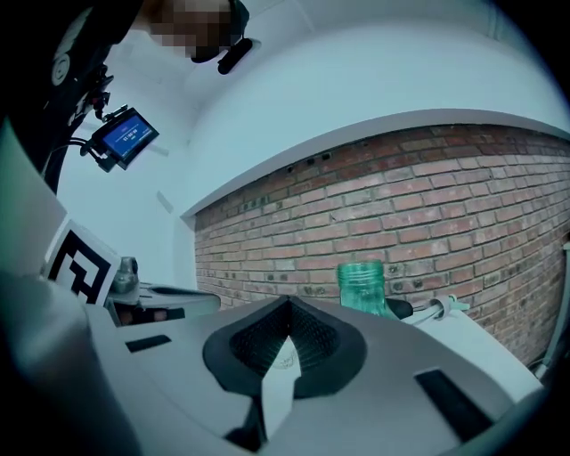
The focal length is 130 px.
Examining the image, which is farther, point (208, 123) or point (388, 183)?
point (208, 123)

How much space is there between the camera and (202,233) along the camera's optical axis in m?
1.05

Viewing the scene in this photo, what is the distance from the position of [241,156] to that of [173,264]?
1.08m

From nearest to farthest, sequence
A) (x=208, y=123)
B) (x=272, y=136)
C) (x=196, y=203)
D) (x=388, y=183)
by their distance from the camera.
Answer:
(x=388, y=183)
(x=272, y=136)
(x=196, y=203)
(x=208, y=123)

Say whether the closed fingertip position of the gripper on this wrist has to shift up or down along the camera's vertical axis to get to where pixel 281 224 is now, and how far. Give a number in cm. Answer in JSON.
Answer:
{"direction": "up", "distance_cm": 7.7}

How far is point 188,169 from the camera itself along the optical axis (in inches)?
42.24

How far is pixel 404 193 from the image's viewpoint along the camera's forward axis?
15.77 inches

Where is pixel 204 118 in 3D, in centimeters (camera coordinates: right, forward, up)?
(-98.7, 114.8, 129.8)

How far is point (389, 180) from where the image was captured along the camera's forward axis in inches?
16.97

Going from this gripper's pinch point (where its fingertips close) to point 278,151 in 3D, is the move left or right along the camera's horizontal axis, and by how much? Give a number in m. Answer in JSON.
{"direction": "left", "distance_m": 0.039}

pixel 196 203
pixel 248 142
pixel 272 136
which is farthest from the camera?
pixel 196 203

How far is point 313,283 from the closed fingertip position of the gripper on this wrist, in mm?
481

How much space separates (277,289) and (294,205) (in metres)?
0.41

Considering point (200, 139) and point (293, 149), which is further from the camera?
point (200, 139)

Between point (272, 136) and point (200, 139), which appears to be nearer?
point (272, 136)

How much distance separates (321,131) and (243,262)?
2.490 feet

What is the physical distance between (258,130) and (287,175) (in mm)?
300

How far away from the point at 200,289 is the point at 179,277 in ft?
0.74

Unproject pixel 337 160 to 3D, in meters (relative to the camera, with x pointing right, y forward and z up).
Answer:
(0.218, 0.541, 0.308)

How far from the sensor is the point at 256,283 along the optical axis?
2.272ft

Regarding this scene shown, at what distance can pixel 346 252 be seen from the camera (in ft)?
1.62

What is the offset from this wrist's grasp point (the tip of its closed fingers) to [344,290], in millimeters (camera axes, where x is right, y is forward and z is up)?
(81, 58, -29)

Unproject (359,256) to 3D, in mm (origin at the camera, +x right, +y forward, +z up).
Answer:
(263, 465, -98)

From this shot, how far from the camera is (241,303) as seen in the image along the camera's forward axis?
0.74 metres

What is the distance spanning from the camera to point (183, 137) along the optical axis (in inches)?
45.70

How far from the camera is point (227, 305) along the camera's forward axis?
31.76 inches

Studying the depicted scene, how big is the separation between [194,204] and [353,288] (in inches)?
43.77
